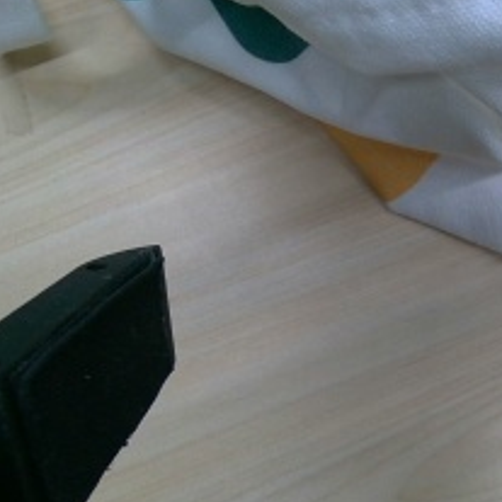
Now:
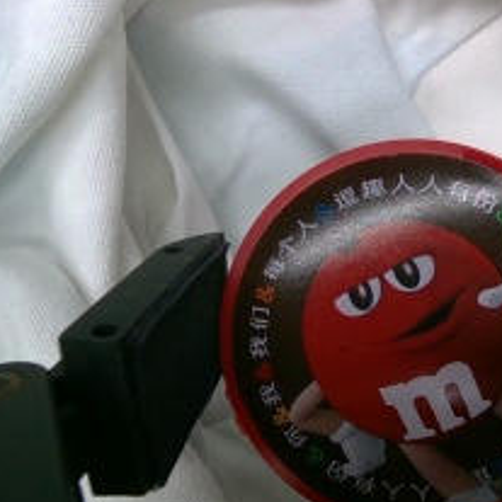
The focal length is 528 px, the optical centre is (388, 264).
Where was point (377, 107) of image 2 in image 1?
out of view
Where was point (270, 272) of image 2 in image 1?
out of view
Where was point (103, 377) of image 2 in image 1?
on the gripper
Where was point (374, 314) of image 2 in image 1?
out of view
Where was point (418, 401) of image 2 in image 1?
out of view
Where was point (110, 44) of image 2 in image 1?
out of view
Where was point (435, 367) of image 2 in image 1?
out of view
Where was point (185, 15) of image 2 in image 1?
out of view
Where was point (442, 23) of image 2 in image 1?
out of view
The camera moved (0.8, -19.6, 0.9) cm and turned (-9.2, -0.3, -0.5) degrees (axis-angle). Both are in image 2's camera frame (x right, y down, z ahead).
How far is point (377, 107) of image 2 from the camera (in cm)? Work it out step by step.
In image 1: out of view, so can't triangulate
Depth by eye ≈ 15.7 cm
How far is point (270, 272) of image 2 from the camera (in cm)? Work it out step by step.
In image 1: out of view, so can't triangulate
Depth by eye ≈ 8.1 cm
